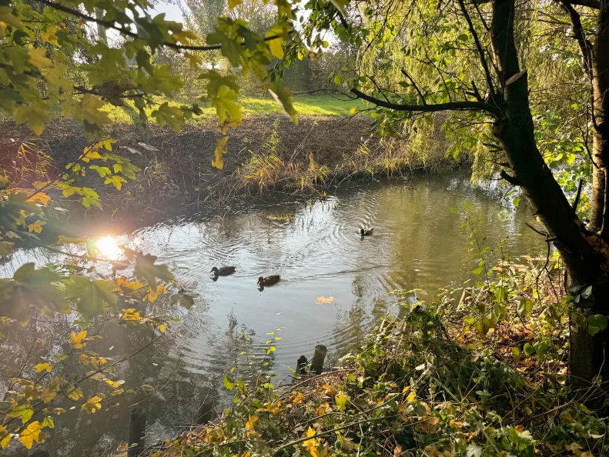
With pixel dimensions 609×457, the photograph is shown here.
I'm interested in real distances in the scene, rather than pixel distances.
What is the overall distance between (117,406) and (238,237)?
15.4 ft

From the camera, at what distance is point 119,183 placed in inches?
80.9

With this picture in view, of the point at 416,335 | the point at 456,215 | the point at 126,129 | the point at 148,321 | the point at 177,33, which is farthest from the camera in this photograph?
the point at 126,129

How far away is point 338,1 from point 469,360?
2.28m

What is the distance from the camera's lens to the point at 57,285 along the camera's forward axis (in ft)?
4.45

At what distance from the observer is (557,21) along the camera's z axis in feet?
7.27

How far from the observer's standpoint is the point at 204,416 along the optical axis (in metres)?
3.09

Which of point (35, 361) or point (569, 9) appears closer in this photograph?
point (569, 9)

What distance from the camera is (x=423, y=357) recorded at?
103 inches

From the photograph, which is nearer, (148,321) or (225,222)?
(148,321)

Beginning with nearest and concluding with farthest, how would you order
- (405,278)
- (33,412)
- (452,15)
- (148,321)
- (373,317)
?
(33,412) → (148,321) → (452,15) → (373,317) → (405,278)

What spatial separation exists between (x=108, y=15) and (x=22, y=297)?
59 centimetres

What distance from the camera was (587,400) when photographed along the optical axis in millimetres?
2029

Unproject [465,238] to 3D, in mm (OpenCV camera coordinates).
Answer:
(2934, 189, 7069)

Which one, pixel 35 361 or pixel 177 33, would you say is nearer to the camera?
pixel 177 33

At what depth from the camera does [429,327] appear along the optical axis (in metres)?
2.66

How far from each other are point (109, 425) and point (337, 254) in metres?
4.36

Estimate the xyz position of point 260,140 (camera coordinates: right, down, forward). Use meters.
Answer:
(-1.39, -2.80, 12.35)

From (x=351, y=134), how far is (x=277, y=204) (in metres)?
5.45

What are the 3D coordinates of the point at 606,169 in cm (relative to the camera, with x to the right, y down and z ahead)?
(148, -29, 191)

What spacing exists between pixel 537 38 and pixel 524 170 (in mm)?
1967

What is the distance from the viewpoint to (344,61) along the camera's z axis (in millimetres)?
10216

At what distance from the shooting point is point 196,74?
0.92m
